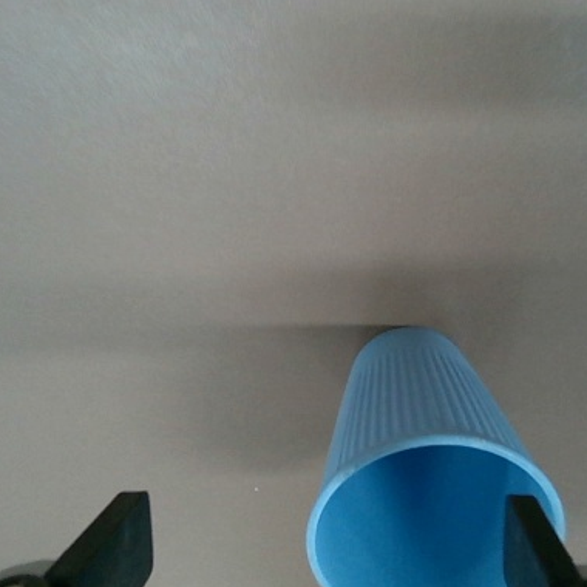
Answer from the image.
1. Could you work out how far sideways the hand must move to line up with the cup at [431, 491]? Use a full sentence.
For the fingers to line up with the cup at [431, 491], the hand should shift 3.9 centimetres to the right.
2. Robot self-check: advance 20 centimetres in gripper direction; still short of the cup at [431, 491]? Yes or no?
No.
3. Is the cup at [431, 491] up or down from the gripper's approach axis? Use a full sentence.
For pointing at the cup at [431, 491], the required vertical shift in the gripper's frame is down.
